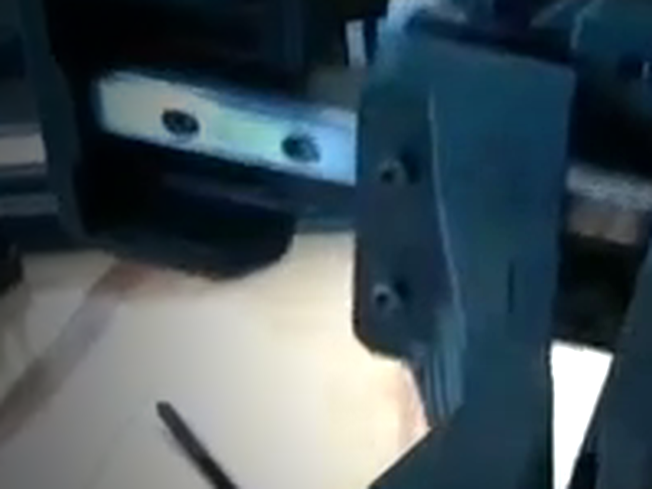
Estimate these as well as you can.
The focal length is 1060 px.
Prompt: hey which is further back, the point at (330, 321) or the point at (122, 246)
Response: Of the two, the point at (330, 321) and the point at (122, 246), the farther is the point at (330, 321).

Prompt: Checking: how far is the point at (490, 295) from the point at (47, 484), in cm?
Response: A string stretched from the point at (490, 295) to the point at (47, 484) would measure 21.4 cm.

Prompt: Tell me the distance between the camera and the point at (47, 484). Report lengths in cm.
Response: The picture puts the point at (47, 484) at a depth of 32.5 cm.

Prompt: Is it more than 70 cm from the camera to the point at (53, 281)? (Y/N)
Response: N

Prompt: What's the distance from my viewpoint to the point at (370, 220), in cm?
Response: From the viewpoint of this photo, the point at (370, 220) is 16.8 cm away.

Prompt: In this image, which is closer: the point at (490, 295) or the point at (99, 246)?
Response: Between the point at (490, 295) and the point at (99, 246), the one closer to the camera is the point at (490, 295).

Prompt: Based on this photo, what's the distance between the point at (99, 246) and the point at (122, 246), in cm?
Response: The straight-line distance between the point at (99, 246) and the point at (122, 246) is 0.4 cm.

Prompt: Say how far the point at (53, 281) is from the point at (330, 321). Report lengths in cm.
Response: A straight line from the point at (53, 281) to the point at (330, 321) would be 13.3 cm long.

